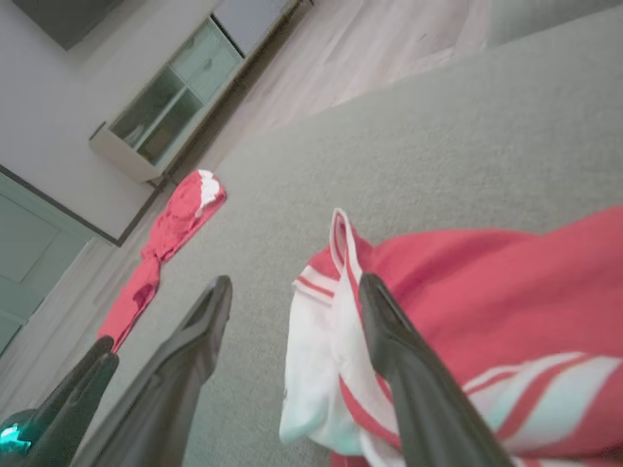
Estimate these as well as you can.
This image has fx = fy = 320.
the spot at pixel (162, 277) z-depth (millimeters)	409
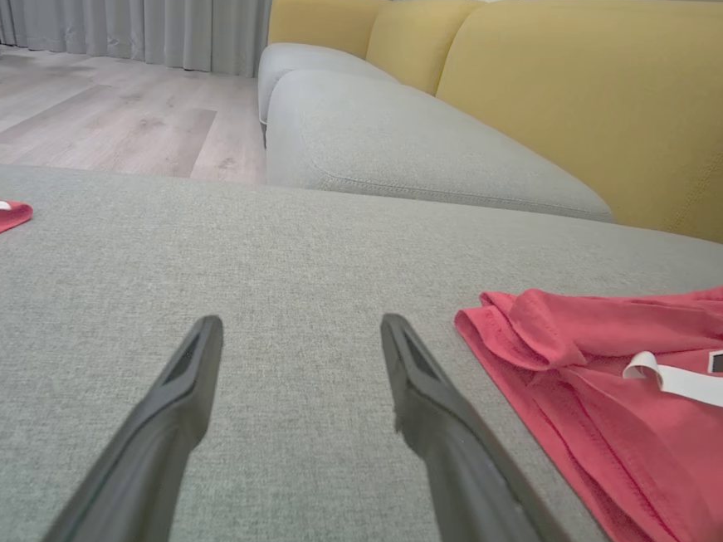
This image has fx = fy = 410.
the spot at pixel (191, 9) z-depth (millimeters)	3002
